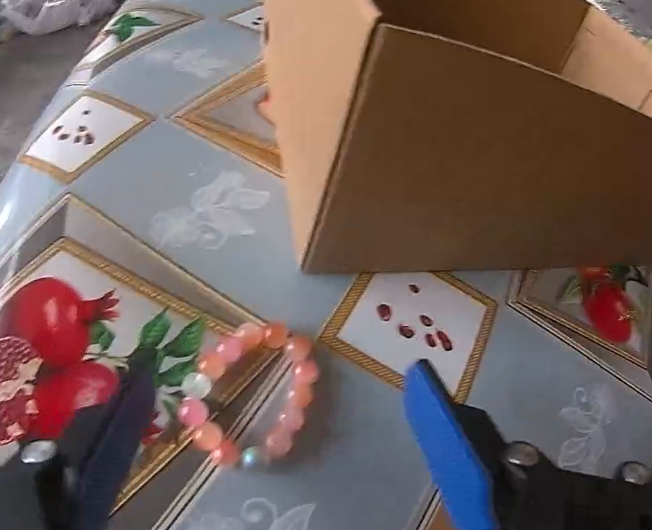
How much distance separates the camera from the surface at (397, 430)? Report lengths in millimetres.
153

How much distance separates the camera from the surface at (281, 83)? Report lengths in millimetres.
214

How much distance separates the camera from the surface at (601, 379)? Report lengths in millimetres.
189

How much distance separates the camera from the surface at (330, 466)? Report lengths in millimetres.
140

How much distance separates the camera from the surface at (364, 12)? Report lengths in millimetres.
97

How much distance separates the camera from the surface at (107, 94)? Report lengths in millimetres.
225

